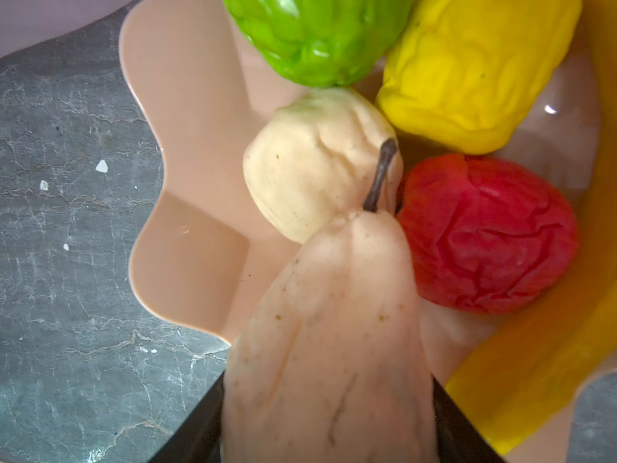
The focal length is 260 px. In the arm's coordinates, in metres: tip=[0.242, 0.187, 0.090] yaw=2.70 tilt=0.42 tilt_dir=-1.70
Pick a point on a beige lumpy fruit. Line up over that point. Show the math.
Beige lumpy fruit: at (311, 158)
Spot straight below the gripper: (334, 296)
Gap right in the image ≈ -0.004 m
Gap up in the image ≈ 0.073 m
Image right, in the arm's axes = (cos(yaw), sin(yaw)) = (cos(2.70), sin(2.70)) = (-0.904, 0.427)
Image up, in the arm's axes = (-sin(yaw), cos(yaw)) = (-0.427, -0.904)
Move = gap right × image right + gap up × image up = -0.004 × (-0.904, 0.427) + 0.073 × (-0.427, -0.904) = (-0.028, -0.068) m
Target = tip + move = (0.242, 0.187) + (-0.028, -0.068) = (0.214, 0.119) m
Distance to move = √((-0.028)² + (-0.068)²) = 0.074 m
Lined up already (within 0.02 m)? 0.074 ≥ 0.02, so no
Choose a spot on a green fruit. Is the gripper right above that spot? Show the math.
Green fruit: at (321, 41)
Spot straight below the gripper: (334, 296)
Gap right in the image ≈ 0.003 m
Gap up in the image ≈ 0.102 m
Image right, in the arm's axes = (cos(yaw), sin(yaw)) = (cos(2.70), sin(2.70)) = (-0.904, 0.427)
Image up, in the arm's axes = (-sin(yaw), cos(yaw)) = (-0.427, -0.904)
Move = gap right × image right + gap up × image up = 0.003 × (-0.904, 0.427) + 0.102 × (-0.427, -0.904) = (-0.046, -0.091) m
Target = tip + move = (0.242, 0.187) + (-0.046, -0.091) = (0.196, 0.096) m
Distance to move = √((-0.046)² + (-0.091)²) = 0.102 m
Lined up (within 0.02 m)? 0.102 ≥ 0.02, so no
